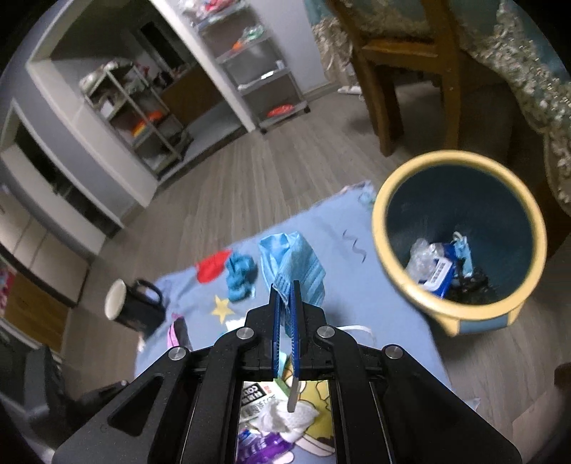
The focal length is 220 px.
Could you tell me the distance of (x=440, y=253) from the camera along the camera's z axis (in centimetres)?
39.3

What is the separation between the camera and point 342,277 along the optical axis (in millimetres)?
271

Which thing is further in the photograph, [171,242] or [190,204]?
[190,204]

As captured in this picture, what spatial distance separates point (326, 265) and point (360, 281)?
5.5 cm

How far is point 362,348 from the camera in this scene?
0.072 m

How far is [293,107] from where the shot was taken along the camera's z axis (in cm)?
118.6

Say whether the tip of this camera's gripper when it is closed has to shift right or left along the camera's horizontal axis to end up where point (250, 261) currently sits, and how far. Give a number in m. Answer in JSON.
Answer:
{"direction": "left", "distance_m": 0.056}

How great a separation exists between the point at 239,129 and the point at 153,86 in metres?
2.079

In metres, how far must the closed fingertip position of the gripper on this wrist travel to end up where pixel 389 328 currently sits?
0.153

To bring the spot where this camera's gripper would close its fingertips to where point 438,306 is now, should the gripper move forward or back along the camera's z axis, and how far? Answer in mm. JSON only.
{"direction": "forward", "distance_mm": 44}

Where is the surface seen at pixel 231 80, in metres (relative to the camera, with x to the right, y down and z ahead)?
(-0.329, -0.927, 1.041)

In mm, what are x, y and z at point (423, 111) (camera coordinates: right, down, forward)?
(637, -576, 751)

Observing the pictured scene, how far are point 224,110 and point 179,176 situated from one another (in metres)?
1.256

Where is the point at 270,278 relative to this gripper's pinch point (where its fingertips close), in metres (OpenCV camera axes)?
(-0.011, -0.008, 0.012)

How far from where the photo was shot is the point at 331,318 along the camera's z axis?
24.9 centimetres

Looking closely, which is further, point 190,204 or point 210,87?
point 210,87

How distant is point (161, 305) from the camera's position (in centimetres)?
38.5

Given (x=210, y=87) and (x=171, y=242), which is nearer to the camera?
(x=171, y=242)

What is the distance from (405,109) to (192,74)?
287.4cm

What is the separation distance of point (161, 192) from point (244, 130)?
2.878 ft

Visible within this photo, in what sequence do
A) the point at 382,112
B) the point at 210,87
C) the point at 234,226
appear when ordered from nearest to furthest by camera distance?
the point at 382,112 → the point at 234,226 → the point at 210,87

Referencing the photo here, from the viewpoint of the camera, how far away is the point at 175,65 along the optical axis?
2.420 meters

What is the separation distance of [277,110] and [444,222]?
119.3 centimetres

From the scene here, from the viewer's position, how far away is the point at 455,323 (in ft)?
0.515

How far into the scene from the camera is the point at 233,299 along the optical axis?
1.052 feet

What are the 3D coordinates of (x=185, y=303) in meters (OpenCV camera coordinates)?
(-0.191, 0.128, 0.371)

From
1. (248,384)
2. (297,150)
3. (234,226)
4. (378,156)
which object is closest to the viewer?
(248,384)
